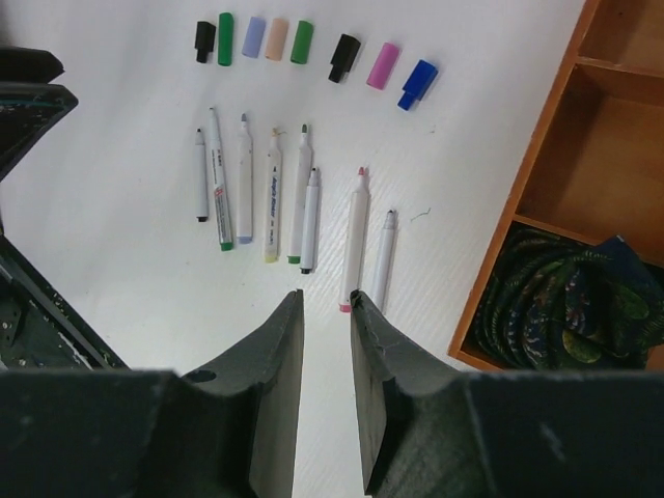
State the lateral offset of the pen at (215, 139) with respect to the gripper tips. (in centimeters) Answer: Estimate: 10.2cm left.
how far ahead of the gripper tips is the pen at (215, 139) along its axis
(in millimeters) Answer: About 226mm, forward only.
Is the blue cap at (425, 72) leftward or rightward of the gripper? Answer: Easy: right.
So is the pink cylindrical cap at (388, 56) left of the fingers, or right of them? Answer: Pretty sure it's right.
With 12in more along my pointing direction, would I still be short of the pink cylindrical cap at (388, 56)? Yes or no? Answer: no
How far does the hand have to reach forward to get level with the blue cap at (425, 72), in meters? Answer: It's 0.186m.
